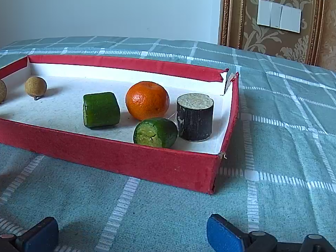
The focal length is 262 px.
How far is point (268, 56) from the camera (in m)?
0.529
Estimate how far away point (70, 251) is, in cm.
14.7
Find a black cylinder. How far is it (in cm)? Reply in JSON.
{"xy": [194, 117], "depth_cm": 22.1}
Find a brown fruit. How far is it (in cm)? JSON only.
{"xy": [35, 86], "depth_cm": 30.3}
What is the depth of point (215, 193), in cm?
18.6
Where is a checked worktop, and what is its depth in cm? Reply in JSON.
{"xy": [292, 170], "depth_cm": 20.3}
